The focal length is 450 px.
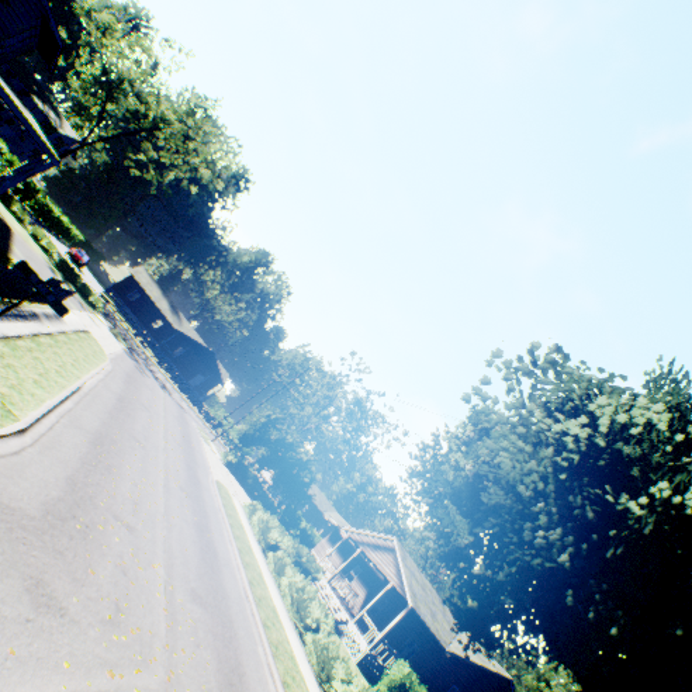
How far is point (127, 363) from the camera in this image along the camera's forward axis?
31.6 metres

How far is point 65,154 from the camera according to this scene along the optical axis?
52.8 meters

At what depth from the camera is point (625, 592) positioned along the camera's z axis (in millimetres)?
10470

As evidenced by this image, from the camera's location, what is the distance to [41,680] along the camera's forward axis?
198 inches

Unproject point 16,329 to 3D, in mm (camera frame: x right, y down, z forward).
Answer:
(-9830, -390, 14191)

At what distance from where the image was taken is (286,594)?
18829 mm

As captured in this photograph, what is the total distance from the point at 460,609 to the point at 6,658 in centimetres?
1682

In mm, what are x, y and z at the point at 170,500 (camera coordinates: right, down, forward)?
(-6068, 5444, 15653)

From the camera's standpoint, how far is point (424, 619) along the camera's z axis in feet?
82.2

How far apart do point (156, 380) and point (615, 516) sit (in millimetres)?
38330

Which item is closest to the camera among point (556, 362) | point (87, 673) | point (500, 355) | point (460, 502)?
point (87, 673)

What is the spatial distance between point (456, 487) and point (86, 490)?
14419 mm

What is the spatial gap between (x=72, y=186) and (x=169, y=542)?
8840 cm

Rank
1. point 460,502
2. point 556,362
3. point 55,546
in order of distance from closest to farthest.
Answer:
point 55,546 → point 556,362 → point 460,502

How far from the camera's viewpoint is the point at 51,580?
6.58m

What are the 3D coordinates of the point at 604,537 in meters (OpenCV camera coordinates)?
(6.70, 4.99, 10.88)

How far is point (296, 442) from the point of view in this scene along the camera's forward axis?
44124 mm

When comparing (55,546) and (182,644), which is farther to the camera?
(182,644)

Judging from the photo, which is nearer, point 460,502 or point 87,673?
point 87,673

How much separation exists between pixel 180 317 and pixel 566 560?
71.4 metres

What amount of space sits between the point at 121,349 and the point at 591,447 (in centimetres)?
3252

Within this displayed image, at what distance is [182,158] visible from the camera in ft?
192

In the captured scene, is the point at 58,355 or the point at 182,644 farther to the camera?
the point at 58,355
